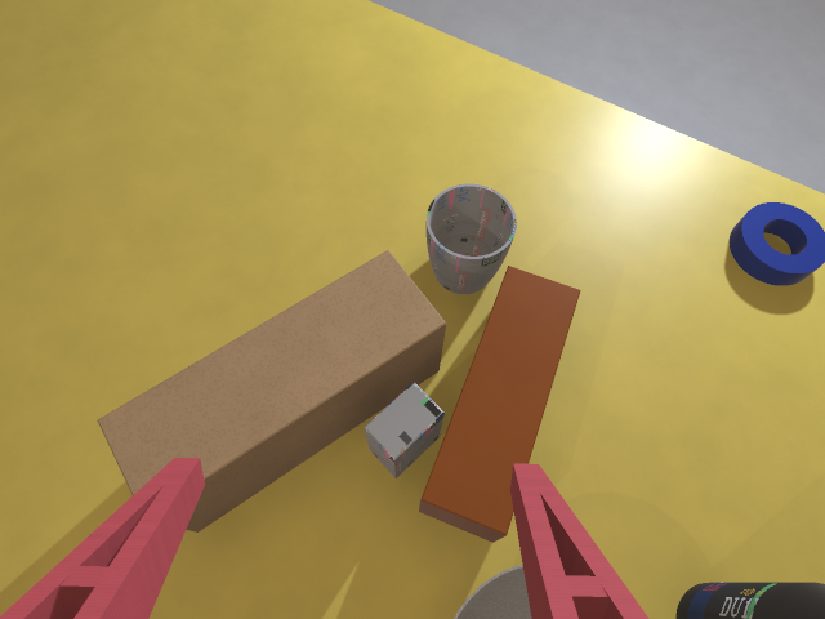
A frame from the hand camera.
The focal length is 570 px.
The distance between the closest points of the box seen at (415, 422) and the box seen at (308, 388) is 0.012 meters.
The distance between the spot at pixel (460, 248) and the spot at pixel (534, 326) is 0.111 meters.
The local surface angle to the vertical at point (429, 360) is 0 degrees.
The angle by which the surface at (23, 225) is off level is 0 degrees.
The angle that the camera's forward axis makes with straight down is 26 degrees.
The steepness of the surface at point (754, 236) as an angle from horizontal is 0 degrees.
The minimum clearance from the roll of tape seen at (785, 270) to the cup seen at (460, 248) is 0.184 meters.
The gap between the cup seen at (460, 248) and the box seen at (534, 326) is 0.008 meters.
